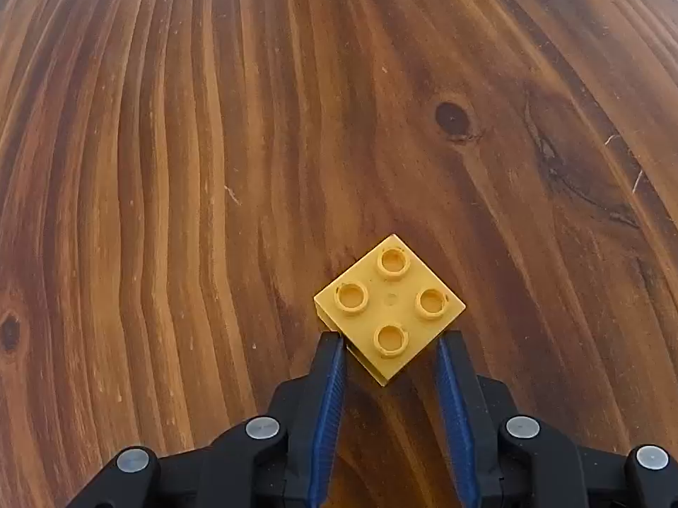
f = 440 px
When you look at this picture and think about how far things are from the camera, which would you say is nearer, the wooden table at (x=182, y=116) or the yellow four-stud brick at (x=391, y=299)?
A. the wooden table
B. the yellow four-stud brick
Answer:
B. the yellow four-stud brick
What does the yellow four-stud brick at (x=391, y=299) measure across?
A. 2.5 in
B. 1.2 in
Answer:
B. 1.2 in
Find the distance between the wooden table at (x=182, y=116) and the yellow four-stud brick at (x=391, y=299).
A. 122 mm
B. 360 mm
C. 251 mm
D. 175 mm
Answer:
A. 122 mm
